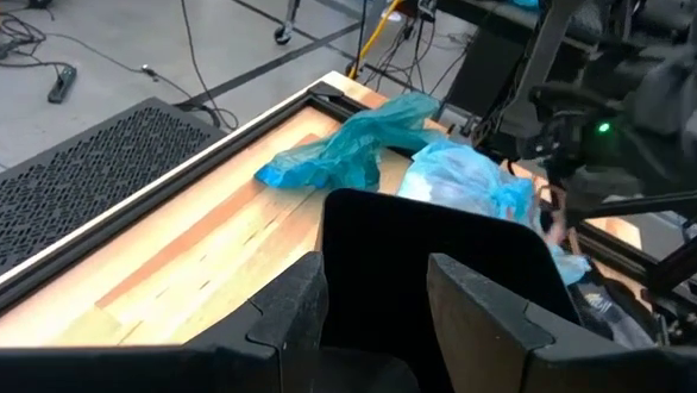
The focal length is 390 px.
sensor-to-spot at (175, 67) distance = 2.2 metres.
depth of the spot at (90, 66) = 2.0 metres.
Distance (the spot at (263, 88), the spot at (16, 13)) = 1.4 metres.
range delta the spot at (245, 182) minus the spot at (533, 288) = 0.3 metres.
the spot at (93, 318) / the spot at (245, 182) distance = 0.3 metres.
